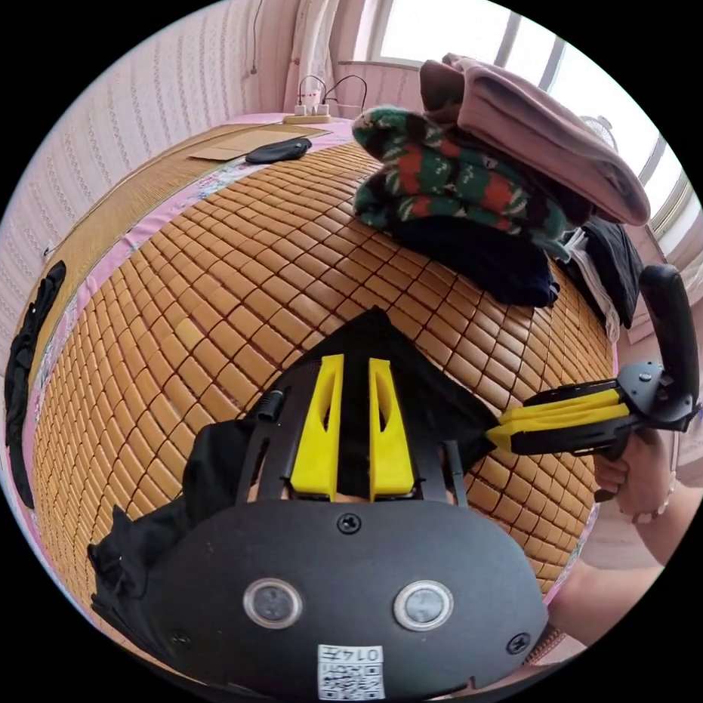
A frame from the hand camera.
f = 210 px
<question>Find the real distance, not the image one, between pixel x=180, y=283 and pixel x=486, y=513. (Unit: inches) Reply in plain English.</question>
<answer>Pixel x=180, y=283 and pixel x=486, y=513 are 22.5 in apart.</answer>
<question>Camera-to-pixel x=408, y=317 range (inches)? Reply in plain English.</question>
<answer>Pixel x=408, y=317 sits 11.4 in from the camera.</answer>
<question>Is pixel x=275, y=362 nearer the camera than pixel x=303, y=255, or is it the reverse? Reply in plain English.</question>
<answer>When pixel x=275, y=362 and pixel x=303, y=255 are compared by distance to the camera, the closer is pixel x=275, y=362.</answer>
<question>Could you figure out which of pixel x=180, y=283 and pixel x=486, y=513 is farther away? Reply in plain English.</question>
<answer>Of pixel x=180, y=283 and pixel x=486, y=513, the one sitting further away is pixel x=180, y=283.</answer>
